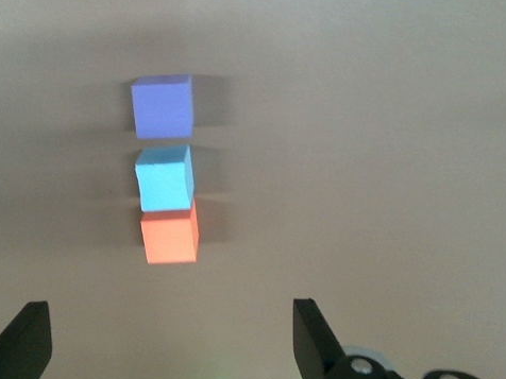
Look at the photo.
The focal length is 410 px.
How close are the fingertips to the orange block seen at x=169, y=231, distance-wise? Answer in a sentence.
Answer:
It measures 34.0 cm.
How close are the fingertips to the blue block seen at x=165, y=175, distance-wise? Answer in a sentence.
Answer:
It measures 31.4 cm.
